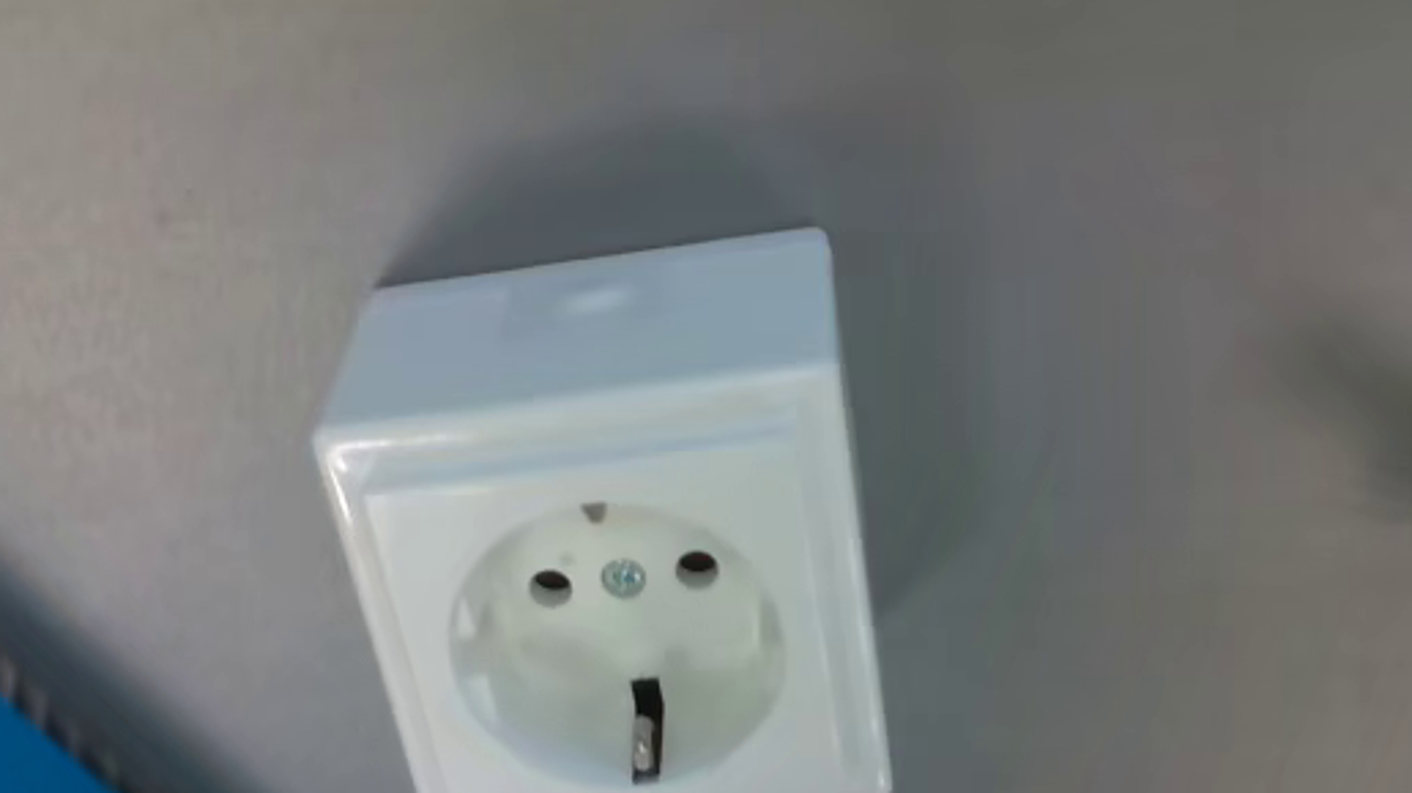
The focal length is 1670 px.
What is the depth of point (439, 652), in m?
0.20
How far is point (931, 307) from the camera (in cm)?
22.9
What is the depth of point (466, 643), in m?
0.20
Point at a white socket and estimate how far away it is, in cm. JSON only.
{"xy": [584, 460], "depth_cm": 18.8}
